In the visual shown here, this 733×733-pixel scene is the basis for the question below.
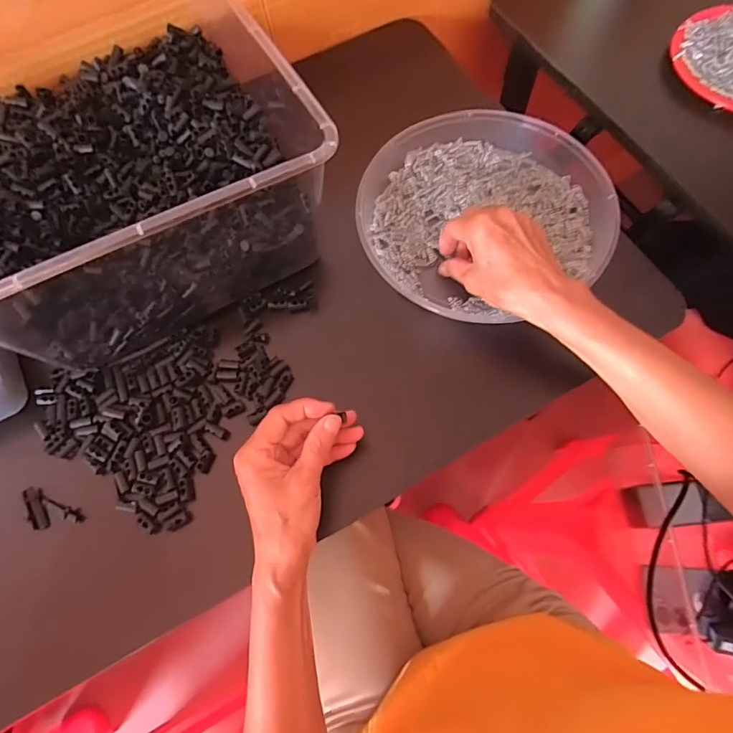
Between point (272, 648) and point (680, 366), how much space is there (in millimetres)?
347

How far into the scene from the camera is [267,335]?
0.420 meters

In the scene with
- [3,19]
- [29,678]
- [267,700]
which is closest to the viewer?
[267,700]

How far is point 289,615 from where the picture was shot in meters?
0.306

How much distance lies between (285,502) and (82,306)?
10.40 inches

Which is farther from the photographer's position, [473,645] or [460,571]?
[460,571]

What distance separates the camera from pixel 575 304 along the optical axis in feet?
1.095

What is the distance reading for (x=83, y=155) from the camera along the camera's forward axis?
408 millimetres

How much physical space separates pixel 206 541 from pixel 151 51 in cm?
46.0

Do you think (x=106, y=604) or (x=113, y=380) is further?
(x=113, y=380)

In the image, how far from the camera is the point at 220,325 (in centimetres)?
42.3

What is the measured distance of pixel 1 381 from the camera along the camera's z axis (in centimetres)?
37.0

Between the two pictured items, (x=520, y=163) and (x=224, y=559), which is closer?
(x=224, y=559)

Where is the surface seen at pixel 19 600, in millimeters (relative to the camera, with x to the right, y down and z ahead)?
(-270, 182, 351)

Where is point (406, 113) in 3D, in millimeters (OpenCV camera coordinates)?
(58, -368, 658)

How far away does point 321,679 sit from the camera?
425 millimetres

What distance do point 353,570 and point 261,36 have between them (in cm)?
48.5

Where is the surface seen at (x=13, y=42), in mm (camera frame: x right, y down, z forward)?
(-320, -293, 409)

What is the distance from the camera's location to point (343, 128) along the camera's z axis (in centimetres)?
68.6

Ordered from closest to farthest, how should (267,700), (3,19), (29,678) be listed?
1. (267,700)
2. (29,678)
3. (3,19)

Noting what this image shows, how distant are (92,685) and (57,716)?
73 mm

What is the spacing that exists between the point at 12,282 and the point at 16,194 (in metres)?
0.189

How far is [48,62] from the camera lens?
0.431 metres
